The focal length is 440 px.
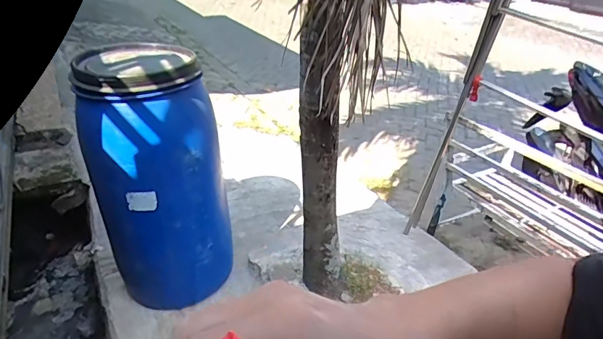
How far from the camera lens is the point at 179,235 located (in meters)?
1.60

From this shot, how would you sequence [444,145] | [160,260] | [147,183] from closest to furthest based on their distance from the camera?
[147,183] → [160,260] → [444,145]

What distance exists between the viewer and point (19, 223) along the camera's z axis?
8.164 feet

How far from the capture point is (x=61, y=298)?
7.378ft

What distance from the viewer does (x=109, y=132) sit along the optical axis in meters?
1.37

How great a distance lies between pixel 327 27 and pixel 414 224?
5.001 ft

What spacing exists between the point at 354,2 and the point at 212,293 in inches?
51.59

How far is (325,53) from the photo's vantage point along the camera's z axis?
1.17 meters

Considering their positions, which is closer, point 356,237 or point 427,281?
point 427,281

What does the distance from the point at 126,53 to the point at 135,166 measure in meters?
0.45

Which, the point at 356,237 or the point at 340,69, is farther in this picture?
the point at 356,237

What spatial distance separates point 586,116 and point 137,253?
2.27 metres

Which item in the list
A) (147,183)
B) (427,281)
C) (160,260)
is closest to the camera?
(147,183)

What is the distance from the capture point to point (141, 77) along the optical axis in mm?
1314

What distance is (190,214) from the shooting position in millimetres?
1572

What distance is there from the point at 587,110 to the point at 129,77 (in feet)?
7.37

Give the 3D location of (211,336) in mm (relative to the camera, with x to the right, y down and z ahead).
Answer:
(-42, 78, 203)

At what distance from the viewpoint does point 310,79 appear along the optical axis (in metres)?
1.23

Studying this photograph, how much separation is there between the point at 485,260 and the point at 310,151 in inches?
61.13

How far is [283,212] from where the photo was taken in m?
2.38

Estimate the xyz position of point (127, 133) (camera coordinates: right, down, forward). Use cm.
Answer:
(-55.0, -11.3, 137.4)

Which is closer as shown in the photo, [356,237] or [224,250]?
[224,250]

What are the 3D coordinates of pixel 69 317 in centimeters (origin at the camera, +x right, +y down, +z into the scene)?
(-116.3, 74.2, 217.8)
